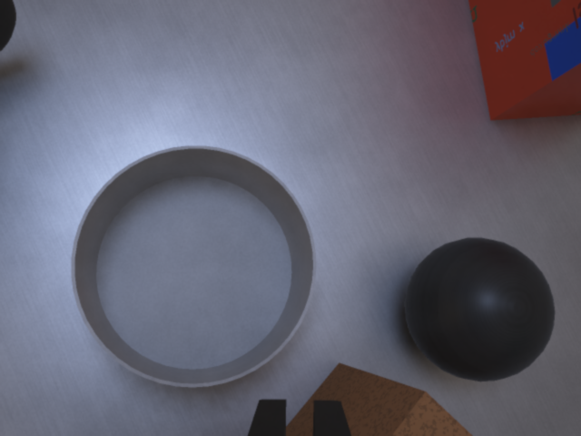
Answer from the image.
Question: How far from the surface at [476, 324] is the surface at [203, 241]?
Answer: Approx. 105 millimeters

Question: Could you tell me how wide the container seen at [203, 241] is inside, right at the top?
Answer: Approx. 77 millimeters

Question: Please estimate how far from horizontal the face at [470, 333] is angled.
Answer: Approx. 36°

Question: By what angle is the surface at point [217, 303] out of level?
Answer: Approx. 0°

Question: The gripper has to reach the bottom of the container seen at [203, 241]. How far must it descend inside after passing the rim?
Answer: Approx. 34 millimeters

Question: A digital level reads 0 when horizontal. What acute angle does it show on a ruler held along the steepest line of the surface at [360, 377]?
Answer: Approx. 90°

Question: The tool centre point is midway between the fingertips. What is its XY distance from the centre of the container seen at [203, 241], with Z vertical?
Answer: Approx. 42 millimeters

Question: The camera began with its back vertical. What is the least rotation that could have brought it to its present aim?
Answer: Approx. 76°

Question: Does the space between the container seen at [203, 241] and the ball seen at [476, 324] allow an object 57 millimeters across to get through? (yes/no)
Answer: No

